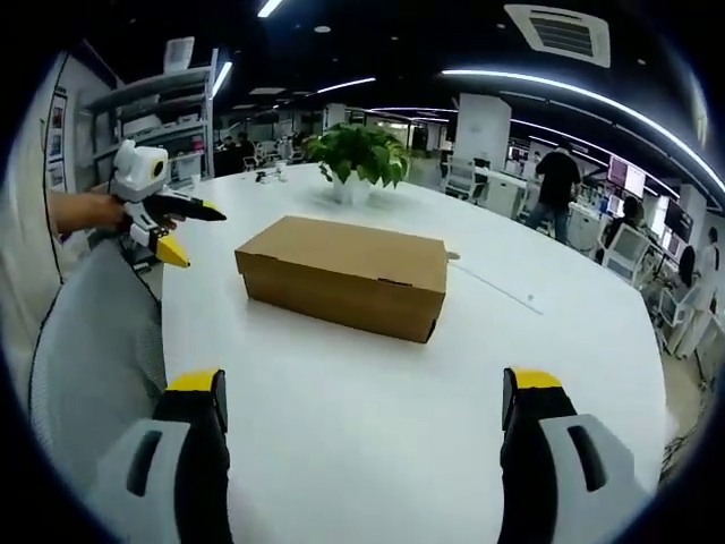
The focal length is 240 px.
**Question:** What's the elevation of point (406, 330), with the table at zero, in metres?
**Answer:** 0.019 metres

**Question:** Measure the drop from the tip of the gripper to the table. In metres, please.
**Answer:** 0.132 metres

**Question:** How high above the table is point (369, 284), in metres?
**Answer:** 0.082 metres

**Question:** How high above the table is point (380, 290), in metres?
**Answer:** 0.078 metres

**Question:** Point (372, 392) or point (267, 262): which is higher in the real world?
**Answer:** Point (267, 262)

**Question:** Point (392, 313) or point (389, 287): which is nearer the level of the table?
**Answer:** Point (392, 313)

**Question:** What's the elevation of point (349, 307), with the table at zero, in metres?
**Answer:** 0.039 metres

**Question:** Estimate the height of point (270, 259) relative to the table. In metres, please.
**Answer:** 0.089 metres

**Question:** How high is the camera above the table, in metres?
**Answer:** 0.245 metres

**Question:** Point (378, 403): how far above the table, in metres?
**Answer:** 0.000 metres

